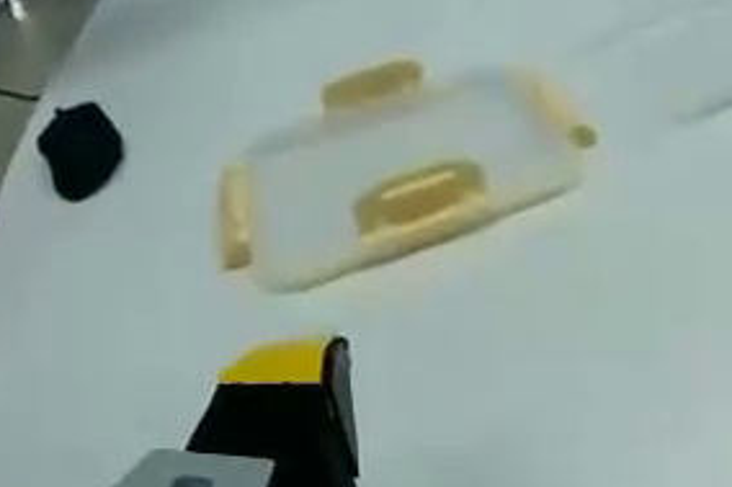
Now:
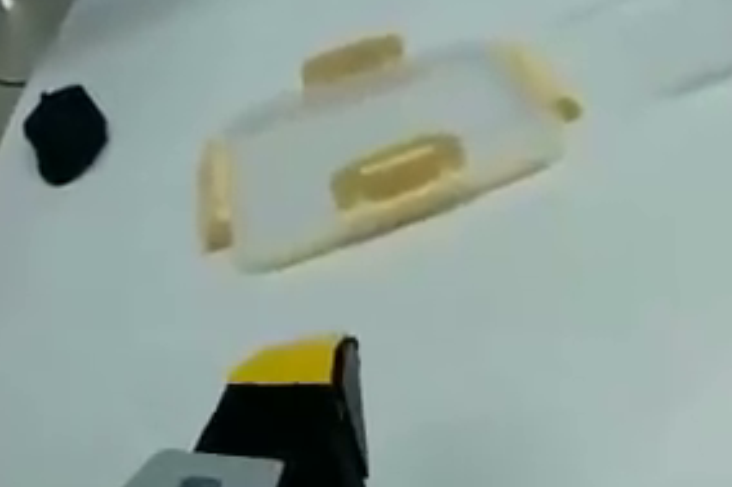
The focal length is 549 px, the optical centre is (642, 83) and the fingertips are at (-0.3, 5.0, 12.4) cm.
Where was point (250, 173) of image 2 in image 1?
[270, 195]
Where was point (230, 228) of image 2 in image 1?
[249, 248]
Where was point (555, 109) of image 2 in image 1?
[572, 137]
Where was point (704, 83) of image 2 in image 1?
[720, 109]
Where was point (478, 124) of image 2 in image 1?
[497, 151]
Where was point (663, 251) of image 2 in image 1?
[678, 276]
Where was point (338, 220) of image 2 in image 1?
[360, 243]
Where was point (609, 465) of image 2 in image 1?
[619, 486]
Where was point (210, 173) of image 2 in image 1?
[228, 195]
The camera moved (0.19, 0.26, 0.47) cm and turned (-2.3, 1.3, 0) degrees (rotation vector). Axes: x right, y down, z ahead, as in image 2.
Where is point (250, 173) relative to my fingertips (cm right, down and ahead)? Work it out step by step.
Same point in image 1: (270, 195)
Lens distortion: too large to triangulate
Estimated depth ≈ 22.4 cm
Right of the camera ≈ -20.0 cm
Down from the camera ≈ 4.6 cm
From the fingertips = (right, down, depth) - fingertips = (-20.0, 4.6, 22.4) - (-0.3, 5.0, 12.4) = (-19.7, -0.4, 10.0) cm
Would the fingertips close on that exact spot? no
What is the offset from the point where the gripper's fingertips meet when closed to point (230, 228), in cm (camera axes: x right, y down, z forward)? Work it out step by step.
Same point in image 1: (249, 248)
Lens distortion: too large to triangulate
Estimated depth ≈ 19.1 cm
Right of the camera ≈ -18.8 cm
Down from the camera ≈ 6.6 cm
From the fingertips = (right, down, depth) - fingertips = (-18.8, 6.6, 19.1) - (-0.3, 5.0, 12.4) = (-18.5, 1.6, 6.7) cm
Would the fingertips close on that exact spot? no
